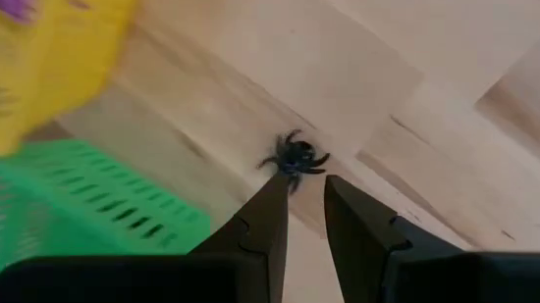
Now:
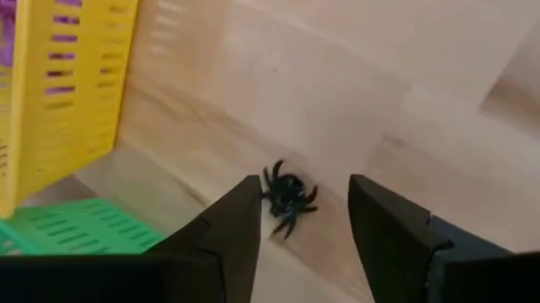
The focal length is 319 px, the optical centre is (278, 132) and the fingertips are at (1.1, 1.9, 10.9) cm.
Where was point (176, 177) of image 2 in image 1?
[175, 129]
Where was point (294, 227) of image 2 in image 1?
[297, 187]
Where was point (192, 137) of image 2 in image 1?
[199, 90]
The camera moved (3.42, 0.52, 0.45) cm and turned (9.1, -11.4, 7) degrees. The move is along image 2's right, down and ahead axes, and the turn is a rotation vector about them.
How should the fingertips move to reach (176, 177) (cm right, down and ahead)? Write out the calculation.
Match in image 1: (175, 129)
Lens distortion: small
Corrected for the turn = (175, 129) rotated by (-9.1, 11.4, -7) degrees = (244, 188)
Parallax in x = 244 - 176 = 68 px
Pixels from centre = 244 - 278 = -34 px
Depth = (focal length * move right - pixels from centre * move ahead) / parallax = (319 * 3.42 - (-34) * 0.45) / 68 = (1090.98 - (-15.3)) / 68 = 1106.28 / 68 = 16.3 cm
Right of the camera = (x - centre x) * depth / focal length = (176 - 278) * 16.3 / 319 = -5.2 cm
Down from the camera = (y - centre y) * depth / focal length = (177 - 132) * 16.3 / 319 = 2.3 cm
From the fingertips = (right, down, depth) - fingertips = (-5.2, 2.3, 16.3) - (1.1, 1.9, 10.9) = (-6.3, 0.4, 5.4) cm
Between the fingers? no
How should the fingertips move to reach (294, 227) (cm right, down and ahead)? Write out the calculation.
Match in image 1: (297, 187)
Lens distortion: small
Corrected for the turn = (297, 187) rotated by (-9.1, 11.4, -7) degrees = (375, 237)
Parallax in x = 375 - 294 = 81 px
Pixels from centre = 375 - 278 = 97 px
Depth = (focal length * move right - pixels from centre * move ahead) / parallax = (319 * 3.42 - 97 * 0.45) / 81 = (1090.98 - 43.65) / 81 = 1047.33 / 81 = 12.9 cm
Right of the camera = (x - centre x) * depth / focal length = (294 - 278) * 12.9 / 319 = 0.6 cm
Down from the camera = (y - centre y) * depth / focal length = (227 - 132) * 12.9 / 319 = 3.8 cm
From the fingertips = (right, down, depth) - fingertips = (0.6, 3.8, 12.9) - (1.1, 1.9, 10.9) = (-0.5, 1.9, 2.0) cm
Between the fingers? no
